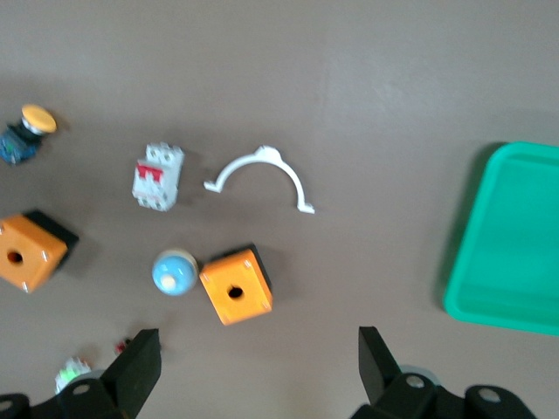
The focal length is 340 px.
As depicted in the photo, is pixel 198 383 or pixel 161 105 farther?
pixel 198 383

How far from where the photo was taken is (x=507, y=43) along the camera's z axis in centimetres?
41.6

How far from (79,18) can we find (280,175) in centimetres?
32.1

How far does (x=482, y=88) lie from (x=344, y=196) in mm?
224

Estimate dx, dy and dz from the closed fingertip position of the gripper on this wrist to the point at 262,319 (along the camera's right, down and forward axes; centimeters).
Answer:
(-1.9, 11.1, 36.9)

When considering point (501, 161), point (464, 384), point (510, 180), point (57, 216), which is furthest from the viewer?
point (464, 384)

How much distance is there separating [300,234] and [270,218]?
4.9cm

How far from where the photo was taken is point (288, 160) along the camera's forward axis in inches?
18.23

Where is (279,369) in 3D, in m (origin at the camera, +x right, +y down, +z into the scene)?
(-0.003, 0.264, 0.559)

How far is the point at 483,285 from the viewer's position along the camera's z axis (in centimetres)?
50.7

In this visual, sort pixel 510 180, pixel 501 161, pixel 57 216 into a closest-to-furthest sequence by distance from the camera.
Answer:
pixel 501 161
pixel 510 180
pixel 57 216

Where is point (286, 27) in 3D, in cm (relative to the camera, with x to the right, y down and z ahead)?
(0.7, -22.8, 41.7)

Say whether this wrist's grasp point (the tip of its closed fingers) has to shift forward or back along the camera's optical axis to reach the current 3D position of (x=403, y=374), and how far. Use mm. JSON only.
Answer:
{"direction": "back", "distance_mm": 55}

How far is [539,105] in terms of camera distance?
43.5 centimetres

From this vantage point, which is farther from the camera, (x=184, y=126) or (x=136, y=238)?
(x=136, y=238)

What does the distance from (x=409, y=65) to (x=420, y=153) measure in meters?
0.113

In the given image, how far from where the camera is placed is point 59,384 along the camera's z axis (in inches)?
21.57

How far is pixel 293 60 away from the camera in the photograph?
428 mm

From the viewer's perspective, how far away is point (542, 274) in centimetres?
49.9

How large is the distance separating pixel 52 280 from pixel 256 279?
13.21 inches

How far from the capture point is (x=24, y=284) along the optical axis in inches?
17.82

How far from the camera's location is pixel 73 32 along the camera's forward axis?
42.5 centimetres

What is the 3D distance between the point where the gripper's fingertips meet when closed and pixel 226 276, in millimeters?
288

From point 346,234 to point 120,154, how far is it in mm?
338

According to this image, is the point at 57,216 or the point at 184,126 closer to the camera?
the point at 184,126

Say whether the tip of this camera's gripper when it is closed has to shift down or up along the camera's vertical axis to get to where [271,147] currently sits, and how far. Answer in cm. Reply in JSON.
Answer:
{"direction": "up", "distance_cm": 14.6}

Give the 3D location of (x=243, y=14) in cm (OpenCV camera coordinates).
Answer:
(-4.7, -24.3, 41.4)
